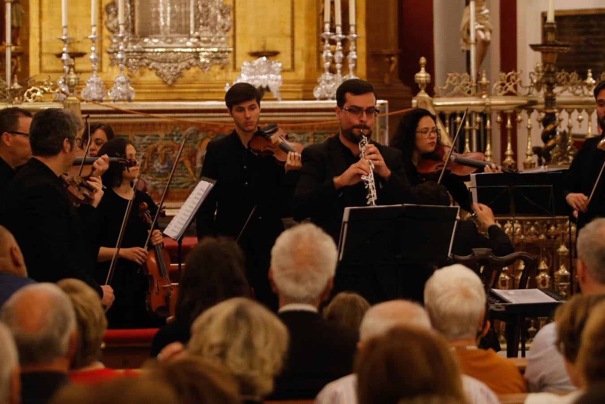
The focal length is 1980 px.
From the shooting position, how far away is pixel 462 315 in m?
6.36

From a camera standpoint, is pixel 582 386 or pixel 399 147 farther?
pixel 399 147

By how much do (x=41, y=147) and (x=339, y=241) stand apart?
1447 mm

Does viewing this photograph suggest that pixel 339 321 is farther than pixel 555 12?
No

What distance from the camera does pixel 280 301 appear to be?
272 inches

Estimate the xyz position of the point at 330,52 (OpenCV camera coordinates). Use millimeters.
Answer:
(259, -1402, 18609)

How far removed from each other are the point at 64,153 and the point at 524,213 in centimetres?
415

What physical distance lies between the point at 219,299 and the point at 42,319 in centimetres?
202

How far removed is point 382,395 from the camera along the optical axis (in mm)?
4352

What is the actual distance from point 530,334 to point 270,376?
364 inches

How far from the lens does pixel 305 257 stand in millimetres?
6934

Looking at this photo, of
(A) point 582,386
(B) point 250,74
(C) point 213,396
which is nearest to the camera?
(C) point 213,396

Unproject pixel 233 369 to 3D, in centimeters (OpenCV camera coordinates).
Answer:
(-18, 44, 516)

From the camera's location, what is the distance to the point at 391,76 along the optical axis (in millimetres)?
23031

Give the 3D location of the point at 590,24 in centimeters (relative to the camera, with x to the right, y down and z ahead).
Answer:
(357, -219, 2452)

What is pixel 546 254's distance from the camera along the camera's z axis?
49.7 ft

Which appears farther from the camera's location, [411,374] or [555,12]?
[555,12]

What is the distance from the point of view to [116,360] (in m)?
9.61

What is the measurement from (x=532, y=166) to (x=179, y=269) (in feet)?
20.7

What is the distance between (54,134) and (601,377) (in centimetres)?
490

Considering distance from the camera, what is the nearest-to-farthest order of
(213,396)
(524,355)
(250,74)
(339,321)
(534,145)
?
(213,396) → (339,321) → (524,355) → (250,74) → (534,145)

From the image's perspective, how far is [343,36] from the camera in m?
19.1

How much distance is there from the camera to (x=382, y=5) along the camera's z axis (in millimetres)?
23312
